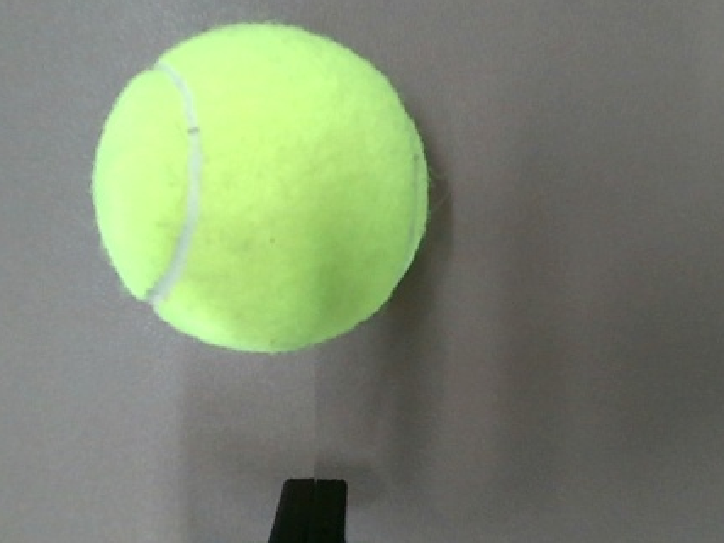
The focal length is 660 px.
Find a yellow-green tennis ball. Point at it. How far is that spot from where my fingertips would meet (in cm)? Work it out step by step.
Where the fingertips would meet: pixel (313, 517), depth ≈ 16.4 cm
Yellow-green tennis ball: pixel (260, 175), depth ≈ 10.8 cm
Ahead = object depth − fingertip depth = 10.8 − 16.4 = -5.6 cm
Right of the fingertips ≈ -0.5 cm
Down from the fingertips ≈ -7.8 cm
Straight-line distance = √(ahead² + right² + down²) = √((-5.6)² + (-0.5)² + (-7.8)²) = 9.6 cm
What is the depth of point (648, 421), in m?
0.164
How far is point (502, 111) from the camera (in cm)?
15.7
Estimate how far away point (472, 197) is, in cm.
15.9
